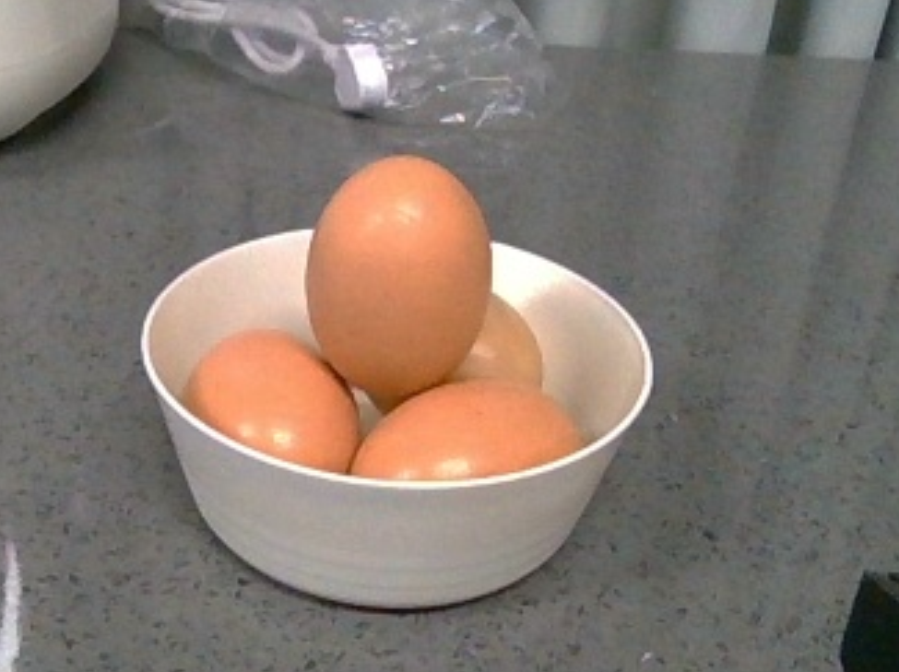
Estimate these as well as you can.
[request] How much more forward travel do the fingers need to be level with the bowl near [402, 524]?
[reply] 3.9 in
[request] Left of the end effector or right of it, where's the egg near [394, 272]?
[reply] Right
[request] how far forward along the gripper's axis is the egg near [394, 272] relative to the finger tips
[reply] 5.5 in
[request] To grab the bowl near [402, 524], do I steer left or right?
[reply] Right
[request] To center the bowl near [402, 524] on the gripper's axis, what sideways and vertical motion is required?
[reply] Right: 0.6 in and down: 2.8 in
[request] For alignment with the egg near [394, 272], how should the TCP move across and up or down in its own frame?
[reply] Right: 0.6 in and down: 1.4 in
